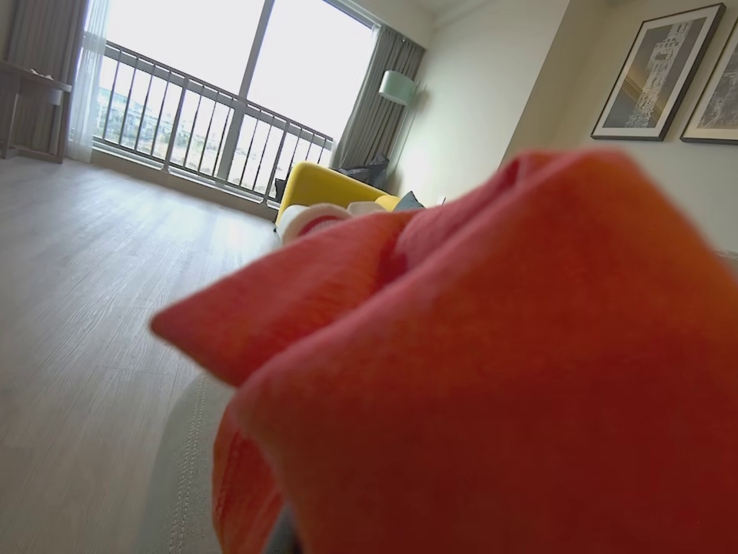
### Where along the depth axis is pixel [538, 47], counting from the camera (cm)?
197.5

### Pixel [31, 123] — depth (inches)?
97.2

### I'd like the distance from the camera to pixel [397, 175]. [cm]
322.8

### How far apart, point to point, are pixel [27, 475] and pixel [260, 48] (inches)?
129.6

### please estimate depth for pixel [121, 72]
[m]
2.907

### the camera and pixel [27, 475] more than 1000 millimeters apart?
no

